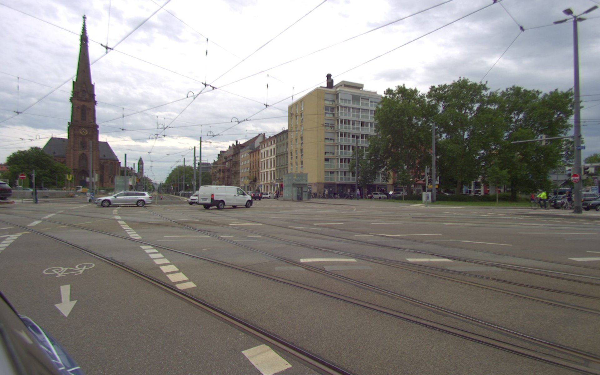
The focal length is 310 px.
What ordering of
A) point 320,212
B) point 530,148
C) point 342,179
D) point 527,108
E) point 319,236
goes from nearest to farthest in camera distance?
point 319,236
point 320,212
point 530,148
point 527,108
point 342,179

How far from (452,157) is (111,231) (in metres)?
50.0

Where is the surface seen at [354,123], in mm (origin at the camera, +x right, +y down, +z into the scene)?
(12769, -13282, 67536)

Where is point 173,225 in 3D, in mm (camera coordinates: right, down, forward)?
(-5261, 1633, 13482)

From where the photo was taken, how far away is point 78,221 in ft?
49.3

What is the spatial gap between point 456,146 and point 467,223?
119 feet

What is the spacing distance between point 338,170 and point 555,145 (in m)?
35.4

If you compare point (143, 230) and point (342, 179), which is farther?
point (342, 179)

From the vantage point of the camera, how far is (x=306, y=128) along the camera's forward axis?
69.6m

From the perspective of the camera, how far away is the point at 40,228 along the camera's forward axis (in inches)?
476

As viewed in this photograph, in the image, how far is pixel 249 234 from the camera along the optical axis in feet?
34.9

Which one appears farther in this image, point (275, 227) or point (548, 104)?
point (548, 104)

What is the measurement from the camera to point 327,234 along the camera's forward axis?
1066 centimetres

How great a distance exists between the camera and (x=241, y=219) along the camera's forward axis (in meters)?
16.6

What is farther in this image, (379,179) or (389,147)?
(379,179)

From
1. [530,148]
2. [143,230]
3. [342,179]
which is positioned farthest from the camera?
[342,179]

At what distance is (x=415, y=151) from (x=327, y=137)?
20711 millimetres

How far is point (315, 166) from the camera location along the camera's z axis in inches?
2566

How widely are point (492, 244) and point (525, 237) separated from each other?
2259 millimetres

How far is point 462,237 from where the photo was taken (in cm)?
957

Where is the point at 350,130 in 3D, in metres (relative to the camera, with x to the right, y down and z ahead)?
(11.95, -11.73, 67.19)

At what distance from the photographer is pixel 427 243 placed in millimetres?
8814

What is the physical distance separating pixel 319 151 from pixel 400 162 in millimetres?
17312
